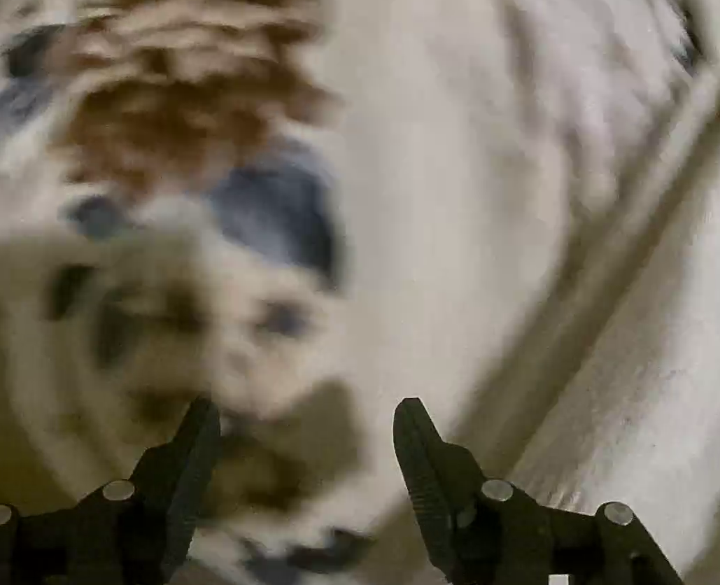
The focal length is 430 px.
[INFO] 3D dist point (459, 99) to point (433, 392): 11 centimetres
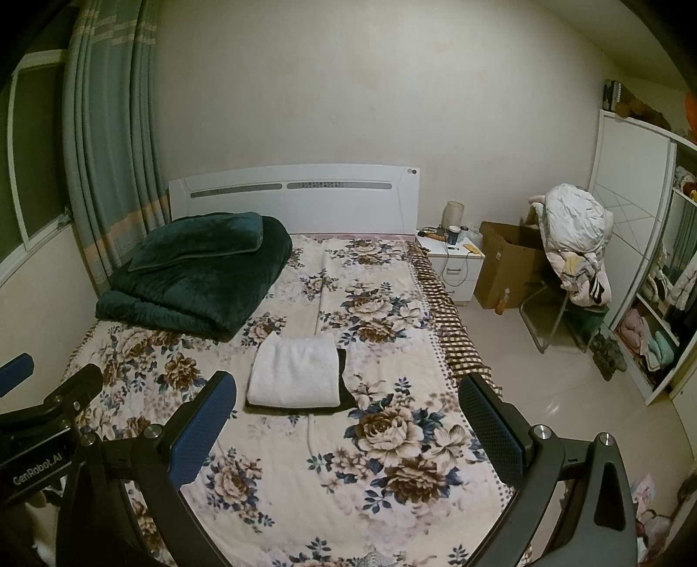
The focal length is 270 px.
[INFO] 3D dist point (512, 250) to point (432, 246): 57 centimetres
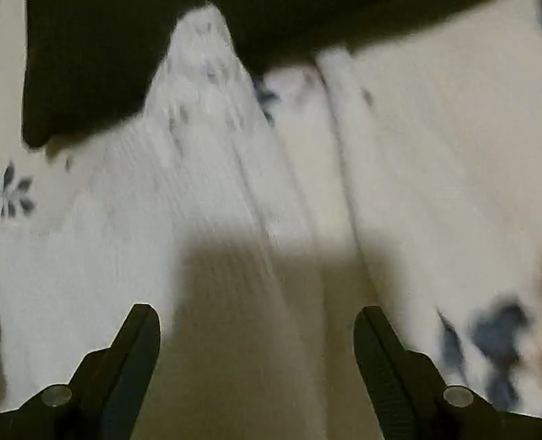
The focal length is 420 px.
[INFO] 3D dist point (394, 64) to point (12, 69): 33 centimetres
